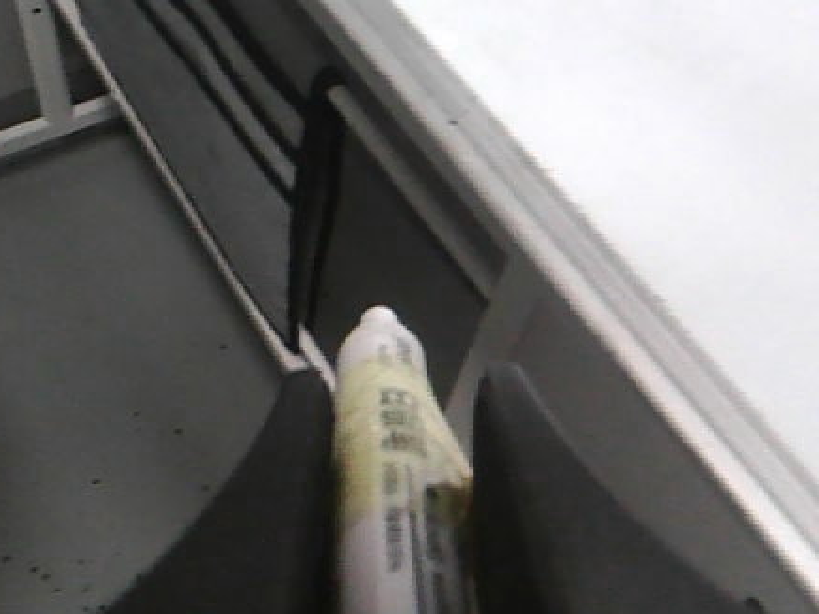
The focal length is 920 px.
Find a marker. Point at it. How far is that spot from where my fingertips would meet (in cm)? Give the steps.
Where the fingertips would meet: pixel (410, 441), depth ≈ 11.7 cm
Marker: pixel (392, 466), depth ≈ 9.8 cm
Ahead = object depth − fingertip depth = 9.8 − 11.7 = -1.9 cm
Right of the fingertips ≈ -0.2 cm
Down from the fingertips ≈ -0.3 cm
Straight-line distance = √(ahead² + right² + down²) = √((-1.9)² + (-0.2)² + (-0.3)²) = 1.9 cm
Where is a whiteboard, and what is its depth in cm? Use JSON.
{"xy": [699, 42], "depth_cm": 26.0}
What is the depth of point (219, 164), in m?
0.641
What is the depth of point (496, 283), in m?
0.390
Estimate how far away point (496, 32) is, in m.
0.290
